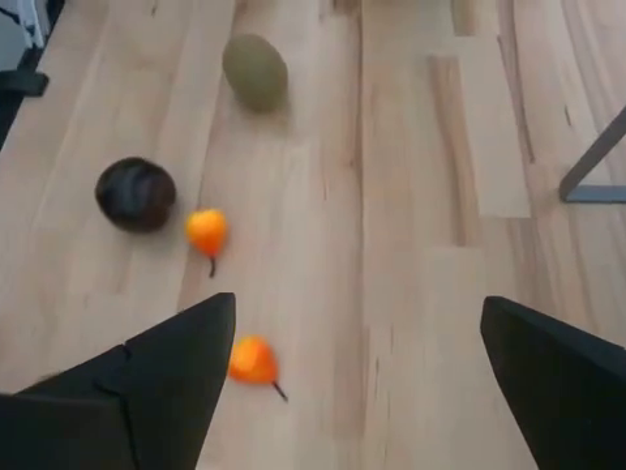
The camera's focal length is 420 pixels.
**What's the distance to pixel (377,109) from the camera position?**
38.9 centimetres

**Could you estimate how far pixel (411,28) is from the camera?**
43.2 centimetres

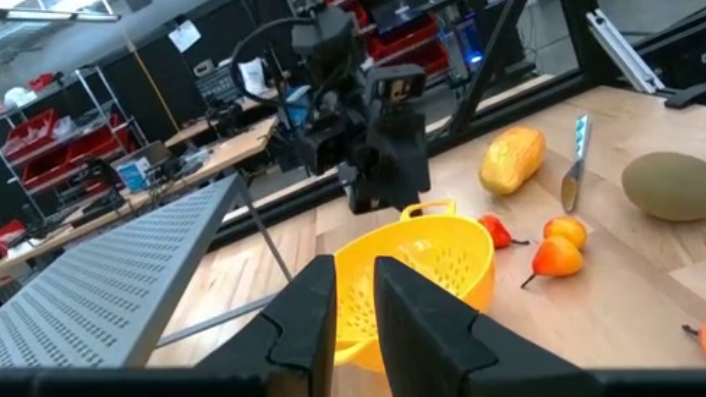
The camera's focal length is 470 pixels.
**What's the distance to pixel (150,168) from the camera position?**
227.5 centimetres

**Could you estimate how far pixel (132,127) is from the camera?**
467.8 centimetres

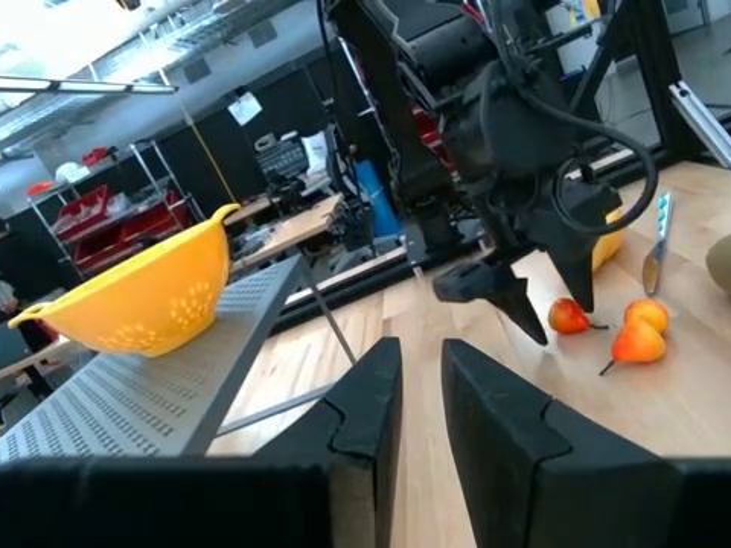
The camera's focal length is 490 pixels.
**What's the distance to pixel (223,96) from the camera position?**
466.5 centimetres

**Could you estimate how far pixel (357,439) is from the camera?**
6.3 centimetres

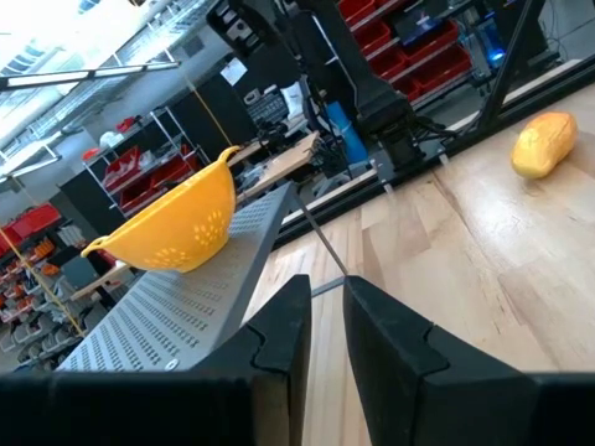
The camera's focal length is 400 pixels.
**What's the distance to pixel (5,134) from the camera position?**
443.7 centimetres

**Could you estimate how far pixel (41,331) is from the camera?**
292.4 centimetres

